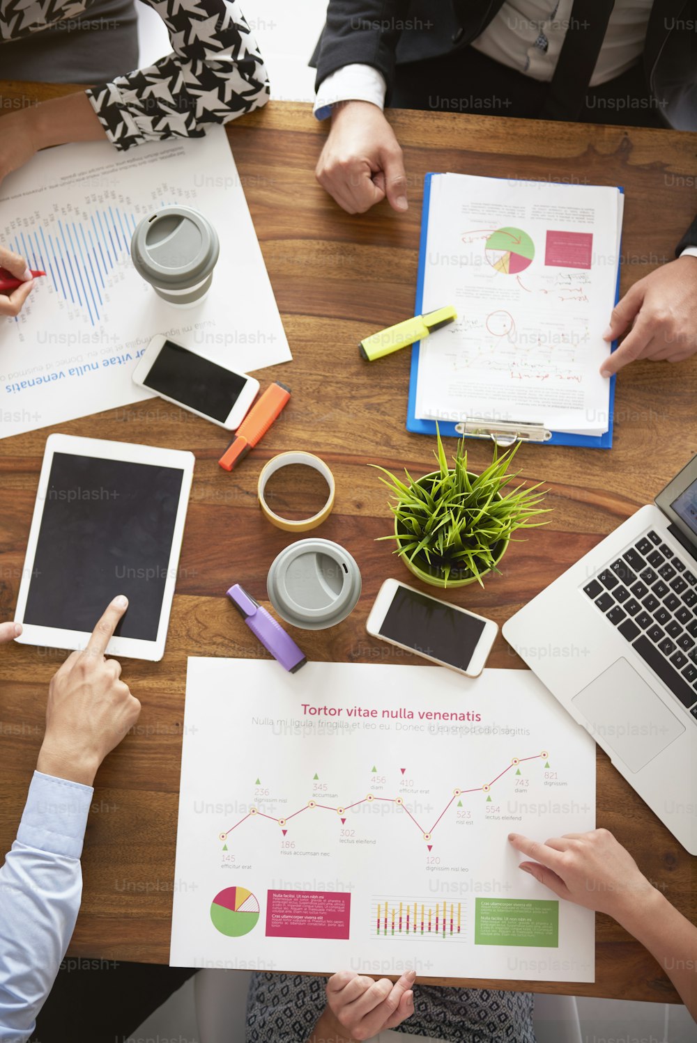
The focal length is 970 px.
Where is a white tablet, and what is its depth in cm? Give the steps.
Position in the image: (104, 544)
Edges: (79, 648), (127, 443)
Span in pixels = √((127 - 79)² + (648 - 443)²) = 211 px
Physical span ≈ 20.4 cm
Distance from the camera = focal length × physical span / span in pixels = 970 × 20.4 / 211 = 93.8 cm
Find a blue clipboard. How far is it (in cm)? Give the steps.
Position in the image: (415, 349)
Edges: (417, 278), (597, 448)
Span in pixels = √((597 - 417)² + (448 - 278)²) = 248 px
Physical span ≈ 24.6 cm
Distance from the camera = focal length × physical span / span in pixels = 970 × 24.6 / 248 = 96.2 cm
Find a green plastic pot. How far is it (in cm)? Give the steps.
Position in the image: (435, 571)
Edges: (417, 479), (456, 586)
Span in pixels = √((456 - 417)² + (586 - 479)²) = 114 px
Physical span ≈ 10.8 cm
Distance from the camera = focal length × physical span / span in pixels = 970 × 10.8 / 114 = 91.9 cm
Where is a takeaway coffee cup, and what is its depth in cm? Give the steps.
Position in the image: (176, 253)
Edges: (163, 207), (190, 305)
Span in pixels = √((190 - 163)² + (305 - 207)²) = 102 px
Physical span ≈ 9.6 cm
Distance from the camera = focal length × physical span / span in pixels = 970 × 9.6 / 102 = 91.3 cm
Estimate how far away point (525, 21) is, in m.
1.088
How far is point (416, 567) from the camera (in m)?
0.917
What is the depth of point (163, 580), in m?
0.940
